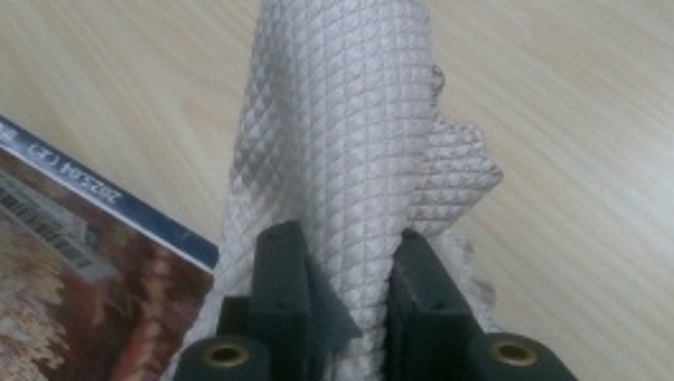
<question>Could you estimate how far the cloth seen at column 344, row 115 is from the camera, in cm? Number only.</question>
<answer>9.3</answer>
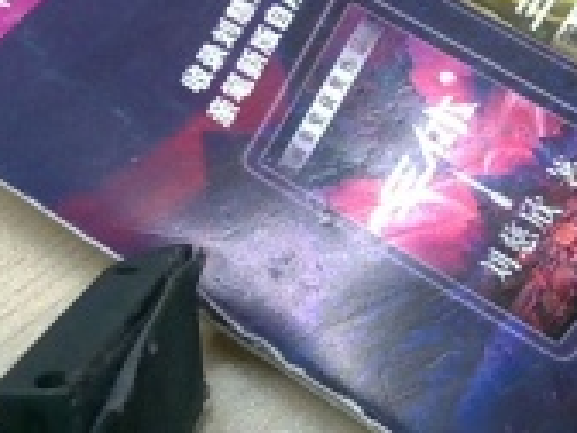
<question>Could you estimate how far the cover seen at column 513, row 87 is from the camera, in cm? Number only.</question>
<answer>14.3</answer>
